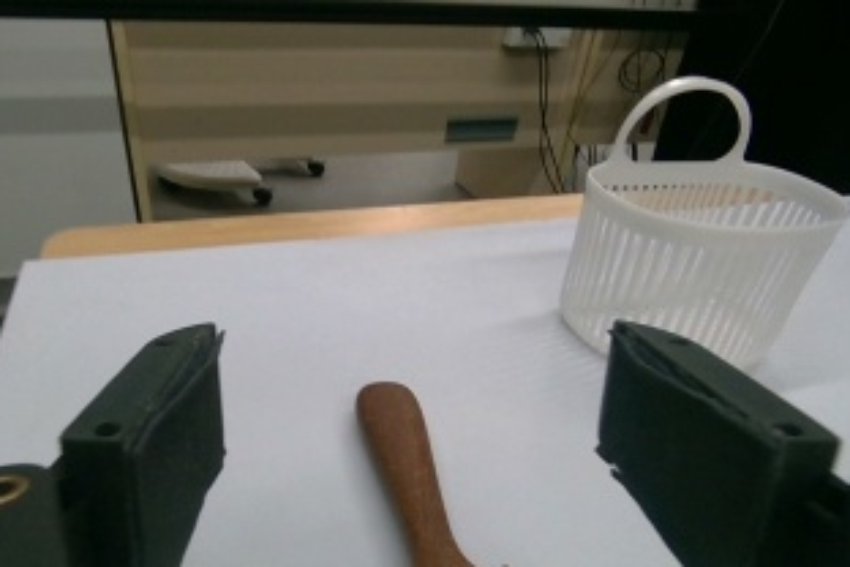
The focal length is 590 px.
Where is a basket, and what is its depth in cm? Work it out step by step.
Position in the image: (706, 252)
Endpoints: (587, 172), (797, 299)
Span in the image = sqrt((797 - 587)^2 + (299 - 172)^2) = 245 px
Actual span: about 12.8 cm
Distance from the camera = focal length * actual span / span in the image = 590 * 12.8 / 245 = 30.8 cm
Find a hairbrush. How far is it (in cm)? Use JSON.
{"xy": [426, 522], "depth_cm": 22.2}
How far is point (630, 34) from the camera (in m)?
1.51
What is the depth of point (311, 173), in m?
2.20
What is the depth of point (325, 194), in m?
2.06
